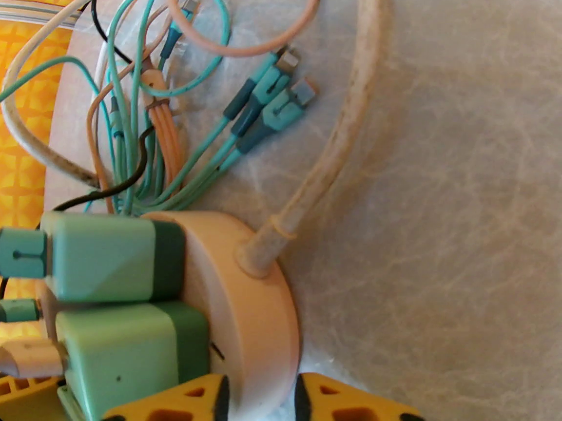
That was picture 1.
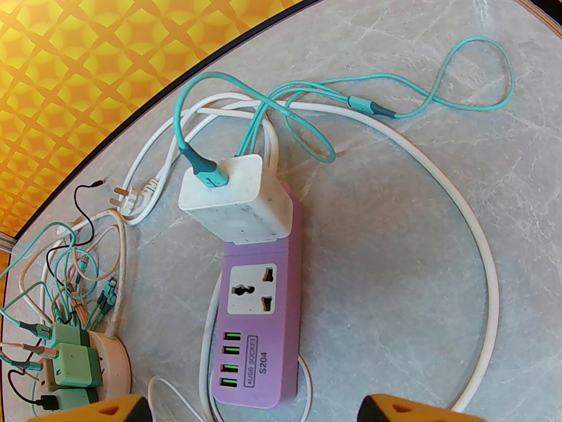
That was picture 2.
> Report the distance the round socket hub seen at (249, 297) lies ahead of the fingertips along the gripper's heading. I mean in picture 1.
1.9 cm
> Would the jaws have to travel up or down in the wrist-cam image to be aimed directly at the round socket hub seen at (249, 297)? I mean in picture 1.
up
